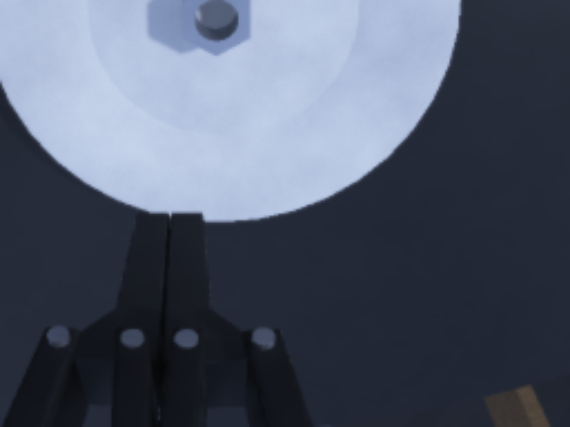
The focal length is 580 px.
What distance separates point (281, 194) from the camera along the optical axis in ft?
1.085

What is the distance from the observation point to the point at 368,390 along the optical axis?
503 mm

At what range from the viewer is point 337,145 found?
1.044ft

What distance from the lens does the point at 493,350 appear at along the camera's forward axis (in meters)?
0.496

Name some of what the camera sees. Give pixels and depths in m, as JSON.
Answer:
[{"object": "nut", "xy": [221, 34], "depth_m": 0.267}]

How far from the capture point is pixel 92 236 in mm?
354

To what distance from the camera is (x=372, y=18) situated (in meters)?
0.279

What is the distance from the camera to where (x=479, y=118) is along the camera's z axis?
1.101ft

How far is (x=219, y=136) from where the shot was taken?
313mm
